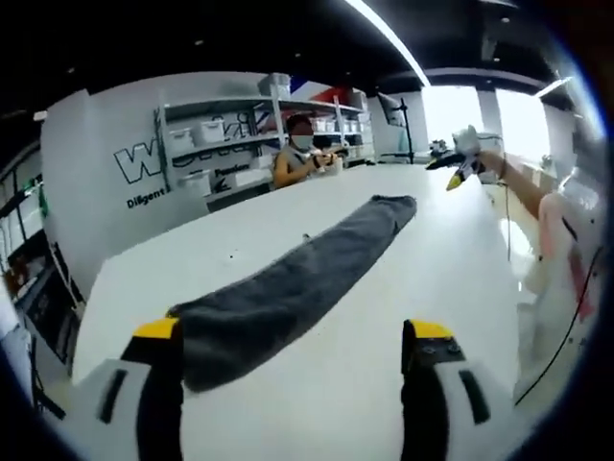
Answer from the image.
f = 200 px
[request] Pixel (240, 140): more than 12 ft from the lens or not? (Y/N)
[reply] N
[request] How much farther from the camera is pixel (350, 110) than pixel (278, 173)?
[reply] 9.0 ft.
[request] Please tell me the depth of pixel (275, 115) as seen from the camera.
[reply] It's 9.0 ft away.
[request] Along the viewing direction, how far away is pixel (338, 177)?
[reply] 4.6 ft, roughly.
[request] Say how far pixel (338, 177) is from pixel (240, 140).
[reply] Approximately 4.9 ft.
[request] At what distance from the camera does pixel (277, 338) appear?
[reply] Roughly 0.7 ft.
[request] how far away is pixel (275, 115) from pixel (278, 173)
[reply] Estimated: 5.2 ft.
